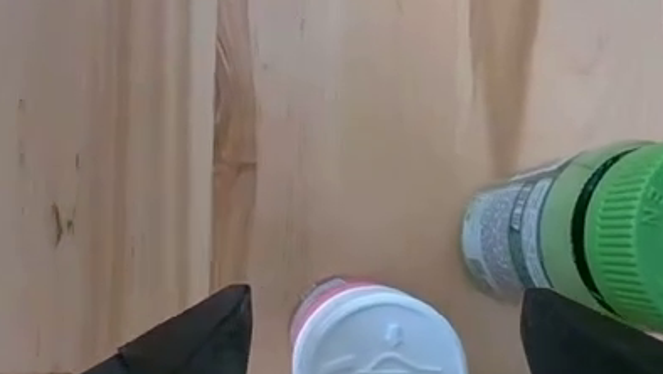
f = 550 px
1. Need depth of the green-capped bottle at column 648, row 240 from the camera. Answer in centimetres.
10.6 cm.
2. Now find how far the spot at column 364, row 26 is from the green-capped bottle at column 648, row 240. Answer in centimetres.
Just about 14.1 cm.
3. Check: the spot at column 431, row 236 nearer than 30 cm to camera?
Yep.
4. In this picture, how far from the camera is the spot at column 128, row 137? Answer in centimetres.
Approximately 20.4 cm.
